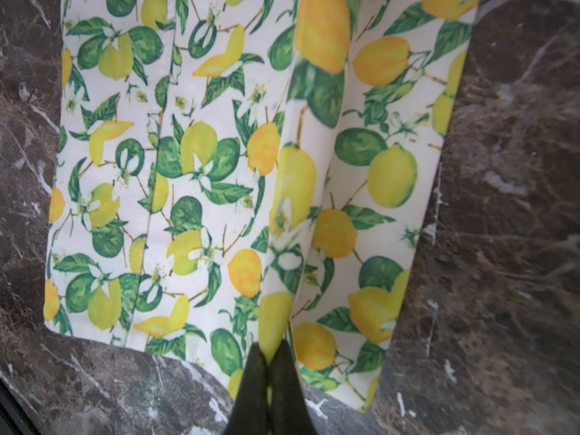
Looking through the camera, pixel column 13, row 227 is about 0.195 m away.
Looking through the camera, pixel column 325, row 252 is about 0.125 m away.
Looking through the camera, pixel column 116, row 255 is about 0.160 m away.
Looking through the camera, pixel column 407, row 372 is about 0.121 m away.
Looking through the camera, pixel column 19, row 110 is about 0.189 m away.
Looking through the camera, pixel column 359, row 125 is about 0.120 m away.
